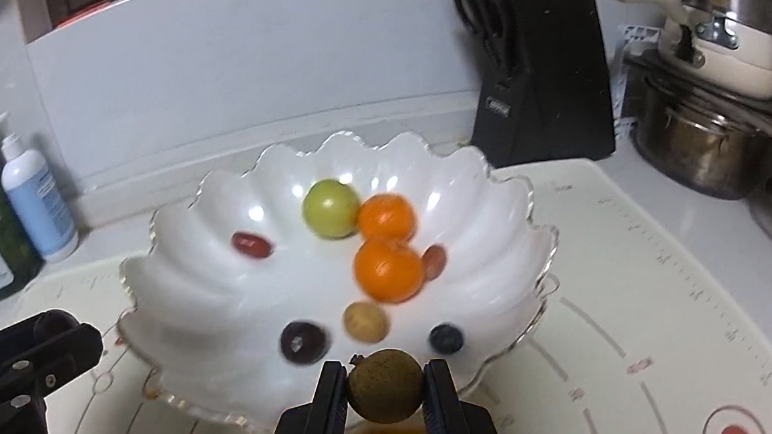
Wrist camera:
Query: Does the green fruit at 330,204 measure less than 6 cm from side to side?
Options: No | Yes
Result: Yes
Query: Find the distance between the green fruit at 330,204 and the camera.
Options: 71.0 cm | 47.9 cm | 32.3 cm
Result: 32.3 cm
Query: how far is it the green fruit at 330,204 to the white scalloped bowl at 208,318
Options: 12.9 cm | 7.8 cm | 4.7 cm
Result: 12.9 cm
